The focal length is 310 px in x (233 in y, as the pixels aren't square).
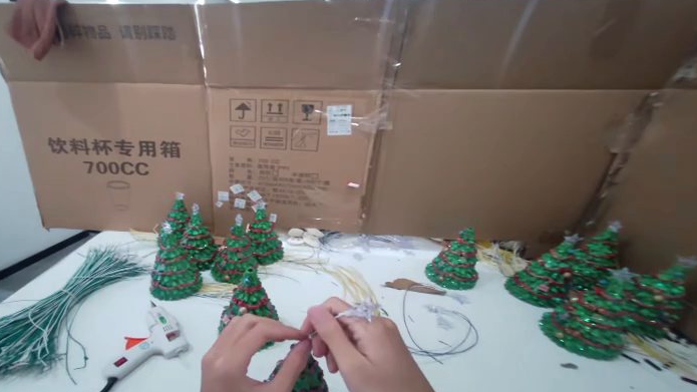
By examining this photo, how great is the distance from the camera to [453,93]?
66.7 cm

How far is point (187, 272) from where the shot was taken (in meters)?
0.557

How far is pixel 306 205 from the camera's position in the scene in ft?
2.503

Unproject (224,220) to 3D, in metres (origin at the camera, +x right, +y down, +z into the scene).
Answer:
(-0.327, 0.088, 0.781)

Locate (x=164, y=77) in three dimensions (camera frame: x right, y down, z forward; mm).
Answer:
(-395, -342, 605)

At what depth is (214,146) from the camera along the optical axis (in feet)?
2.282

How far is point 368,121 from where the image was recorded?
680 mm

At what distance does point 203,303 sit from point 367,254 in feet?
1.383

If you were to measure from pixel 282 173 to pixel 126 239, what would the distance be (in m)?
0.455

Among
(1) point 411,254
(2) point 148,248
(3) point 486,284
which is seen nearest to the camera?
(2) point 148,248

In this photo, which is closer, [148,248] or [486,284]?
[148,248]

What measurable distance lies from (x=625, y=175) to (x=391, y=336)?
2.470 feet

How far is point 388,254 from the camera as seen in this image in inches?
32.94

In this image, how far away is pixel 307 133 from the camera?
2.254 ft

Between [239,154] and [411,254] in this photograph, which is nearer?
[239,154]

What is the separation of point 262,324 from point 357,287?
0.400 meters

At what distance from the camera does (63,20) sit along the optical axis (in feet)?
1.644

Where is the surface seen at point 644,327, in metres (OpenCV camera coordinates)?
(0.499, 0.303, 0.681)

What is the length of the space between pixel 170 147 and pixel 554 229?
94.9cm

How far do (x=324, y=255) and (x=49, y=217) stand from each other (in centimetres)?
76.3

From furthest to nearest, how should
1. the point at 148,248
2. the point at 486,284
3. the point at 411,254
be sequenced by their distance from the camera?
the point at 411,254, the point at 486,284, the point at 148,248

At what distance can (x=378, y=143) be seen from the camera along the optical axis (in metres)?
0.707
